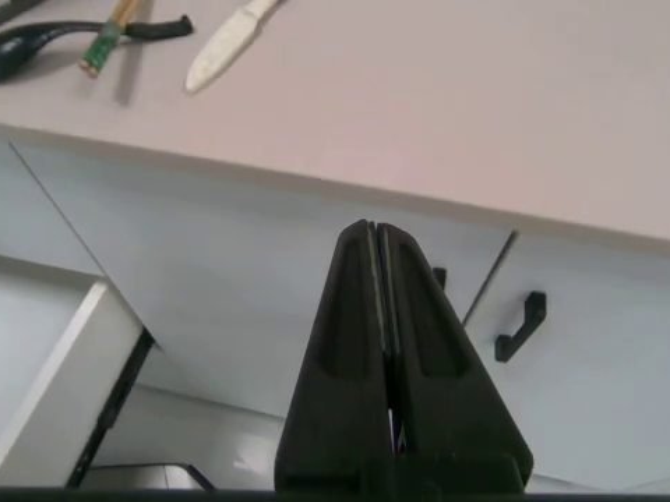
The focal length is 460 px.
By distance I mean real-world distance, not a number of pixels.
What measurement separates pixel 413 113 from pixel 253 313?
0.321 meters

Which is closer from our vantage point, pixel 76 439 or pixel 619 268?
pixel 619 268

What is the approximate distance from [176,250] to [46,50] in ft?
0.642

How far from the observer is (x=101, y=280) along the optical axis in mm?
577

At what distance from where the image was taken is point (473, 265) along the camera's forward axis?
1.183 feet

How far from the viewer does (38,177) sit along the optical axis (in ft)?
1.276

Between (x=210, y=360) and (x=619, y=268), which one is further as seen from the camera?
(x=210, y=360)

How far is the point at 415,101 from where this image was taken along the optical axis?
33.1 cm

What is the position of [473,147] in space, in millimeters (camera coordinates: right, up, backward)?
(94, 71, -308)

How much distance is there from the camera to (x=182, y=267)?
1.589 ft

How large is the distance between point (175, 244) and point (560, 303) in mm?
351

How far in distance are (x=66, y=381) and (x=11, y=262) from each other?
0.271 meters

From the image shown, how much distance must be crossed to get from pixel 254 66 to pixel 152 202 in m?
0.142

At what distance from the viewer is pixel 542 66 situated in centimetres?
36.1

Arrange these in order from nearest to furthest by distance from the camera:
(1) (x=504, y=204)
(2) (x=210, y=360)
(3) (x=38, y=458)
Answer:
1. (1) (x=504, y=204)
2. (3) (x=38, y=458)
3. (2) (x=210, y=360)

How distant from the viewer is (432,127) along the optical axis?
0.315 metres

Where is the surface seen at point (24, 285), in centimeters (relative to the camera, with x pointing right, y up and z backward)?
(-45.3, -5.0, -66.7)

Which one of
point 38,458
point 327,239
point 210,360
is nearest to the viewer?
point 327,239

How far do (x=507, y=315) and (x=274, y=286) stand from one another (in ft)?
0.758

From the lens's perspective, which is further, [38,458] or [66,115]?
[38,458]

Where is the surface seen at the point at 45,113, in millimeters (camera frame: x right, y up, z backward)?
(-200, 95, -315)

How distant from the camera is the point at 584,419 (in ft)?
1.781

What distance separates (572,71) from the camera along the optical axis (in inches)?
14.07
